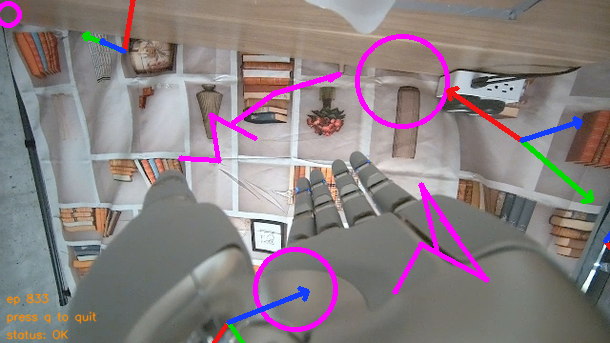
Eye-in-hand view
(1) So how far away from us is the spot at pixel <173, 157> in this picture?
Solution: Around 62.7 centimeters.
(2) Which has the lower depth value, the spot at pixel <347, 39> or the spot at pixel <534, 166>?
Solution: The spot at pixel <347, 39>.
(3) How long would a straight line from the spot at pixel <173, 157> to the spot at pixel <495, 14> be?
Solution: Around 72.6 centimeters.
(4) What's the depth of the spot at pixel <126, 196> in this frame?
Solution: I'd say 66.8 centimeters.
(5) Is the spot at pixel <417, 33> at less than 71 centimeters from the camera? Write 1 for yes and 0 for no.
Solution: 1
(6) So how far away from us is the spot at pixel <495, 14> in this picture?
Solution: I'd estimate 25.6 centimeters.
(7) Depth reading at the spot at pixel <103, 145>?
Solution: The spot at pixel <103, 145> sits about 66.1 centimeters away.
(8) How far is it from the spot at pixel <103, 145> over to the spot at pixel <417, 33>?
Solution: Estimated: 87.0 centimeters.
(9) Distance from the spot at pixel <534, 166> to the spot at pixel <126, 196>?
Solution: Around 109.8 centimeters, point to point.
